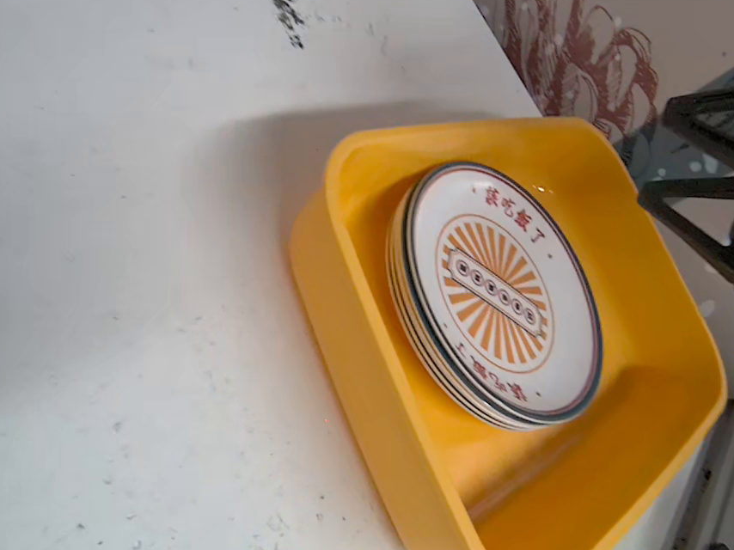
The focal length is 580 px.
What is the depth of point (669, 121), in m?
0.298
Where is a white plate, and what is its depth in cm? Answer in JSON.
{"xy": [499, 287], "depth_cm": 40.5}
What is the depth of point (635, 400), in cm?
48.2
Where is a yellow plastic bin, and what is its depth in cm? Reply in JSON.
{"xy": [510, 509], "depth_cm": 36.7}
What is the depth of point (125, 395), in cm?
27.0
